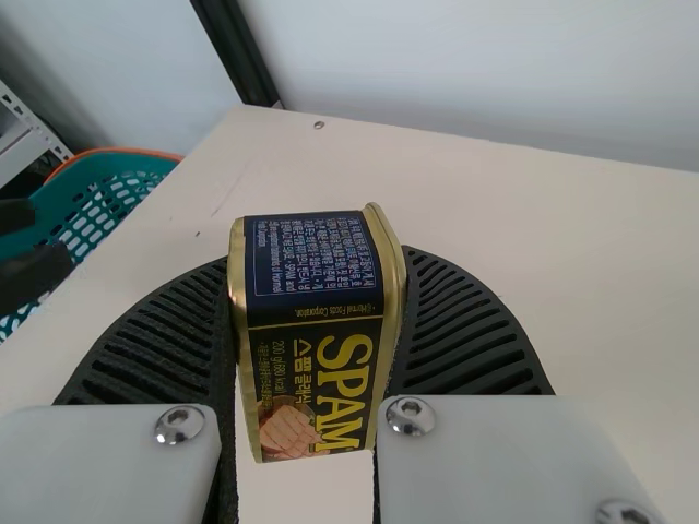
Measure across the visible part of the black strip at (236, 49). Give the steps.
Real span ≈ 5.2 cm
Edge pixels: (221, 58), (254, 41)
Span in pixels = √((254 - 221)² + (58 - 41)²) = 37 px
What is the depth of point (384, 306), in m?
0.109
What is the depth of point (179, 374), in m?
0.079
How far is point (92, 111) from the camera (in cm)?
105.7
